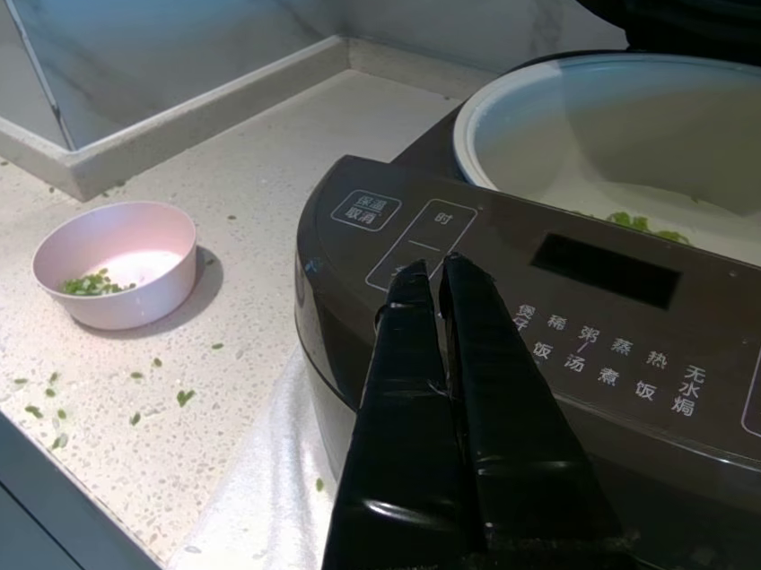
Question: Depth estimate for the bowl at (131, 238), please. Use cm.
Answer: 48.8 cm

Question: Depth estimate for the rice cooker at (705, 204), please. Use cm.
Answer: 40.6 cm

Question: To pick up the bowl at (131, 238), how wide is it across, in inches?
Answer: 4.7 in

